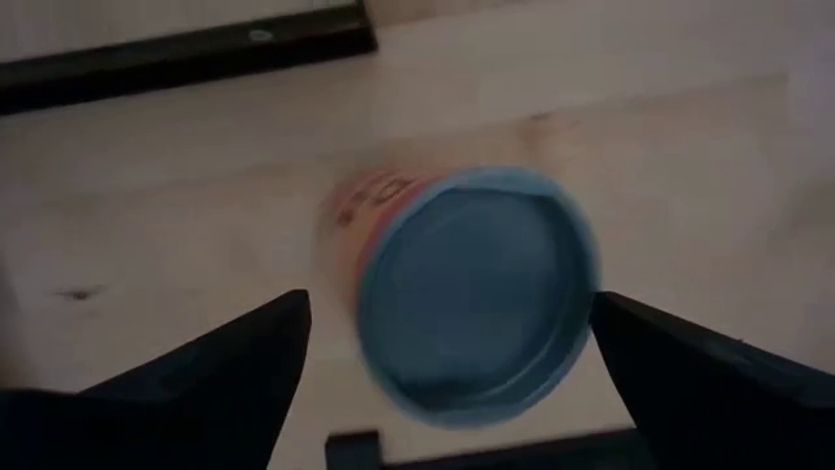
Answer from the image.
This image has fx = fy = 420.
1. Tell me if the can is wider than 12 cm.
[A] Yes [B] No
[B] No
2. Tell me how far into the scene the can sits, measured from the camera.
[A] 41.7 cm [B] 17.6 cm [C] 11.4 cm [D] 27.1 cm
[C] 11.4 cm
